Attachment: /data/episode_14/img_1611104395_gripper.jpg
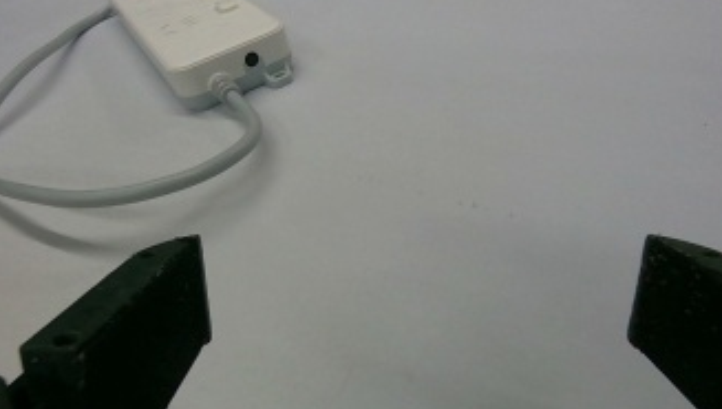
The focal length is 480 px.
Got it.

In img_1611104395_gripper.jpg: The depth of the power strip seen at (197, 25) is 29.5 centimeters.
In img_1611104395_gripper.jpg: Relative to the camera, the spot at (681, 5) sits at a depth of 27.6 centimeters.
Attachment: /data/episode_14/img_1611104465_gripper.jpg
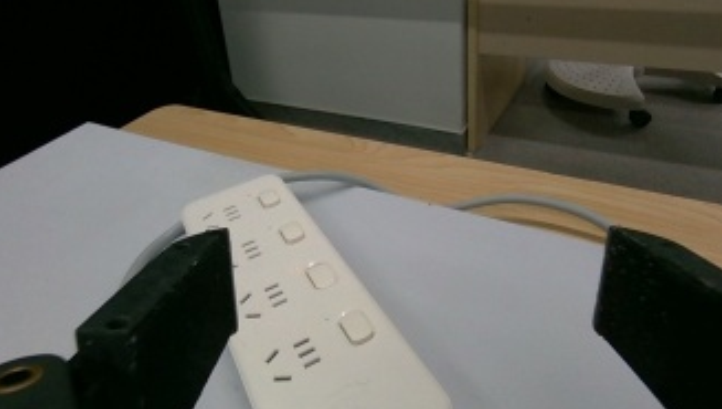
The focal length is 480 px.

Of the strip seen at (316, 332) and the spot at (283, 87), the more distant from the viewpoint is the spot at (283, 87).
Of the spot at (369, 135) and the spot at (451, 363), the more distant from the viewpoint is the spot at (369, 135).
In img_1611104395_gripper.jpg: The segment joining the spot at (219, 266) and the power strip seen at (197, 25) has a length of 17.6 centimeters.
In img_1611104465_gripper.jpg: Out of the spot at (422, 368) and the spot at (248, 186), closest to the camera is the spot at (422, 368).
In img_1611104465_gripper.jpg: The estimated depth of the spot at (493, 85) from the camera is 155.0 centimeters.
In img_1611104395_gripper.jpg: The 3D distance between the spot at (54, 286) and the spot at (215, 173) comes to 7.8 centimeters.
